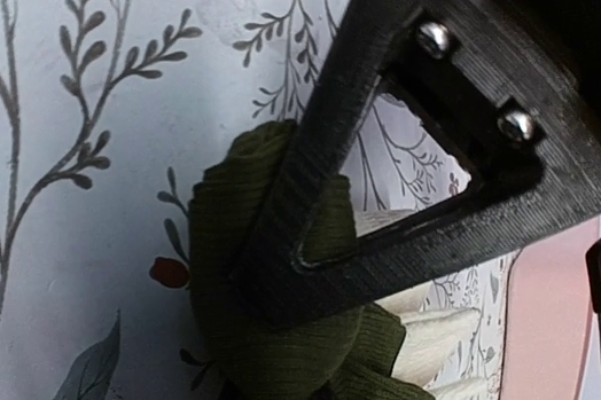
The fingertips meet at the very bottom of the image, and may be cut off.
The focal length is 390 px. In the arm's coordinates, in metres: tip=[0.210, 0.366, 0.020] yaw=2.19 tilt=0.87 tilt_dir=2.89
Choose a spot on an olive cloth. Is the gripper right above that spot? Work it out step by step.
Olive cloth: pixel (328, 366)
Where the gripper would land: (245, 370)
Gap right in the image ≈ -0.004 m
Gap up in the image ≈ 0.013 m
Image right, in the arm's axes = (cos(yaw), sin(yaw)) = (cos(2.19), sin(2.19)) = (-0.580, 0.814)
Image up, in the arm's axes = (-sin(yaw), cos(yaw)) = (-0.814, -0.580)
Move = gap right * image right + gap up * image up = -0.004 * (-0.580, 0.814) + 0.013 * (-0.814, -0.580) = (-0.008, -0.011) m
Target = tip + move = (0.210, 0.366) + (-0.008, -0.011) = (0.202, 0.355) m
Distance to move = sqrt((-0.008)^2 + (-0.011)^2) = 0.014 m
Lined up (within 0.02 m)? 0.014 < 0.02, so yes
